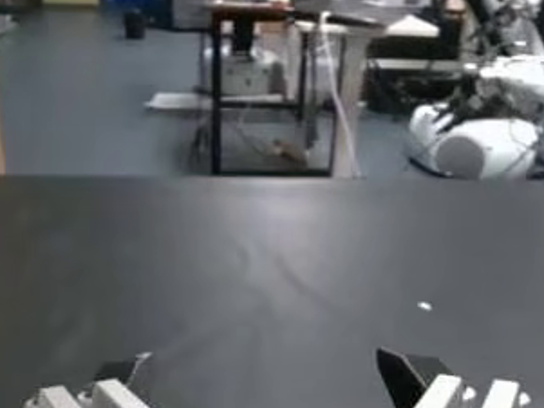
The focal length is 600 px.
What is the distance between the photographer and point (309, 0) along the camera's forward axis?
1.65 m

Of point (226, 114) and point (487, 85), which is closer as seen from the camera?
point (487, 85)

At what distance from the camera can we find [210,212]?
0.51 meters

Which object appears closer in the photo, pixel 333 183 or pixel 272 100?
pixel 333 183

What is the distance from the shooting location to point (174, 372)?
0.33m

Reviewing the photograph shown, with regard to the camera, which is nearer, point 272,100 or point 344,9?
point 344,9

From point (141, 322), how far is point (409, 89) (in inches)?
145.90

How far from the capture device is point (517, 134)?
8.650ft

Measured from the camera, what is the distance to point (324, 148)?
3069 millimetres

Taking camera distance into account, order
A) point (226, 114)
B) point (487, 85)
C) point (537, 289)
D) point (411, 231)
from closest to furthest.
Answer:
point (537, 289) < point (411, 231) < point (487, 85) < point (226, 114)

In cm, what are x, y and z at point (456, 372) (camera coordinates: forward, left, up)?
(34.3, -10.5, -9.7)

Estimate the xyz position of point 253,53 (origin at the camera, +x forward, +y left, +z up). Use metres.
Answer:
(3.873, 0.123, 0.971)

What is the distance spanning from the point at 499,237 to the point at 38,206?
39.0cm

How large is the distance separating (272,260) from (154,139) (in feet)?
8.88

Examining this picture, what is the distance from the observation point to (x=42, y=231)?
46.9 cm

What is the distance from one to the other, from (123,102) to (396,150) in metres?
1.71

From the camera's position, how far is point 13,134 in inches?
118.29

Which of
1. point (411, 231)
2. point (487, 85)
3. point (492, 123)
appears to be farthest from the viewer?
point (492, 123)

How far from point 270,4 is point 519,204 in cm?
169.7

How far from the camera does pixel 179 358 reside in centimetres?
34.0

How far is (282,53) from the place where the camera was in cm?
384.1

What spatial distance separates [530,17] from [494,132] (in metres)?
0.51

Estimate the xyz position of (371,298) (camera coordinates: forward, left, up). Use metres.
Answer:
(0.408, -0.067, -0.065)
